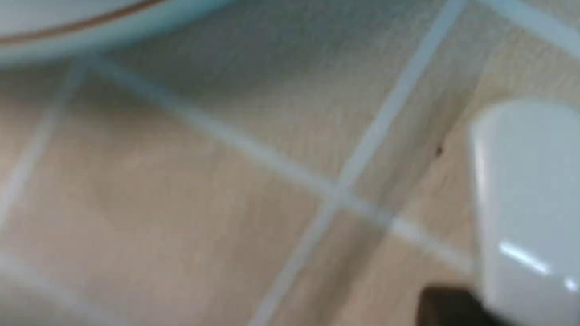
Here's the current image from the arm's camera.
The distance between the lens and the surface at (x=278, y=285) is 12.3 cm.
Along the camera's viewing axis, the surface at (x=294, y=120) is 11.8 cm out.
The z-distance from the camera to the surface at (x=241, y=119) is 11.8 cm.
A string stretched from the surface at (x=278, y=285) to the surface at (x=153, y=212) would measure 2.4 cm.
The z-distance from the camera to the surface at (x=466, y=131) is 11.7 cm.
